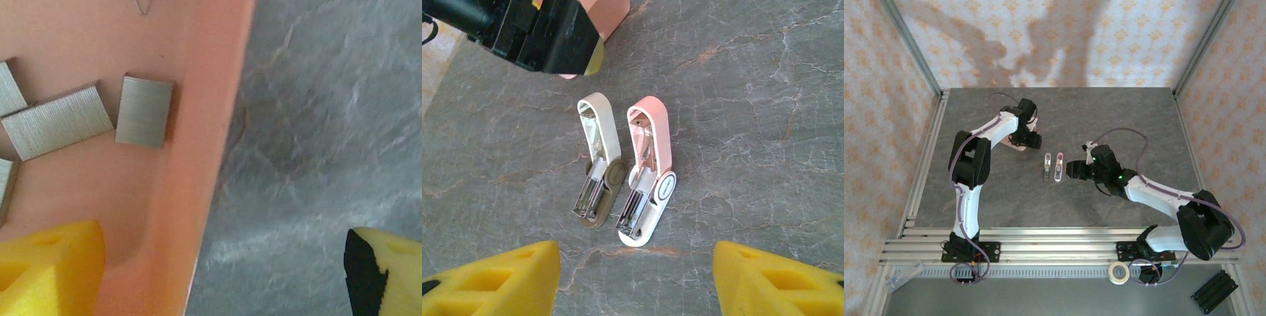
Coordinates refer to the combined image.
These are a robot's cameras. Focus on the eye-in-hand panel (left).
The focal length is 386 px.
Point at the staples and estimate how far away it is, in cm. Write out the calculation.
Pixel: (58, 120)
Endpoints: (11, 140), (104, 107)
Apparent size = √((104 - 11)² + (140 - 107)²) = 99 px
Actual size ≈ 2.6 cm
Depth = focal length · actual size / apparent size = 386 · 2.6 / 99 = 10.1 cm
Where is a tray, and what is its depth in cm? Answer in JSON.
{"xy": [204, 17], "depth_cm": 9.6}
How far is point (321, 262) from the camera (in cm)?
12.0
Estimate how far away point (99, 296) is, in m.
0.11
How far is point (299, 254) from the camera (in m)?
0.12
